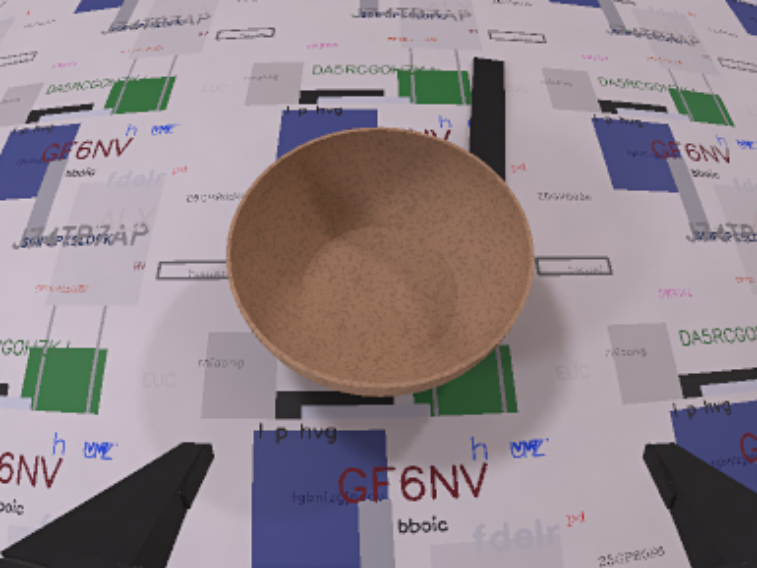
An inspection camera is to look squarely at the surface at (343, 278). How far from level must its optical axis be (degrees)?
90

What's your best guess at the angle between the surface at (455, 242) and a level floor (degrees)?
43

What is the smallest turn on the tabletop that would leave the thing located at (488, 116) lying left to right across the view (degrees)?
83

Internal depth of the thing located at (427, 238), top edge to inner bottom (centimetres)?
5.2

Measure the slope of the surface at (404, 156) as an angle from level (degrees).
74

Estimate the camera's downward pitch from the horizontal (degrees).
61

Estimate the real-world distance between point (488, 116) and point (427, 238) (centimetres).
11.9

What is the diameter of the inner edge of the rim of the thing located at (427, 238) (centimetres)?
14.4

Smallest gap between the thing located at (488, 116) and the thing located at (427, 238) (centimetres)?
3.5

